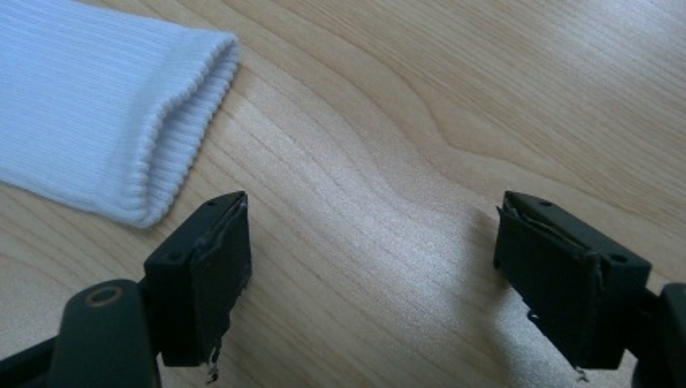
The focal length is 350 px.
pixel <283, 60> depth (inches):
5.0
estimated depth of pixel <670, 20> (inches):
5.2
pixel <317, 25> depth (from camera) (inches):
5.2
pixel <516, 372> depth (from camera) (inches):
3.8
camera range to pixel <228, 278> (inches):
3.0
